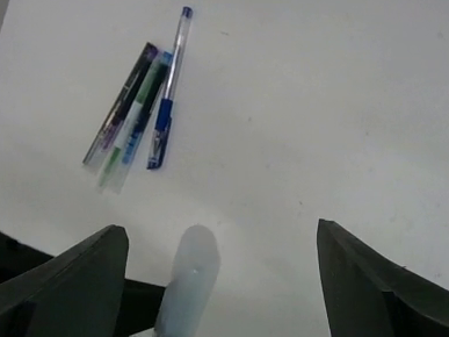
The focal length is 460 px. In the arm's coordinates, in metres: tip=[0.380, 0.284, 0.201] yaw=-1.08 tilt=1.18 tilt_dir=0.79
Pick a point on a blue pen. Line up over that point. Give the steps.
Blue pen: at (161, 129)
Where the gripper would land: (391, 250)
Gap right in the picture ~ -0.190 m
Gap up in the picture ~ 0.113 m
Picture right, in the arm's axes = (cos(yaw), sin(yaw)) = (cos(-1.08), sin(-1.08)) = (0.471, -0.882)
Picture up, in the arm's axes = (-sin(yaw), cos(yaw)) = (0.882, 0.471)
Move = gap right * picture right + gap up * picture up = -0.190 * (0.471, -0.882) + 0.113 * (0.882, 0.471) = (0.010, 0.221) m
New position = tip + move = (0.380, 0.284) + (0.010, 0.221) = (0.390, 0.505) m
Distance to move = sqrt(0.010**2 + 0.221**2) = 0.221 m
Lined up before the move (within 0.02 m)? 0.221 >= 0.02, so no
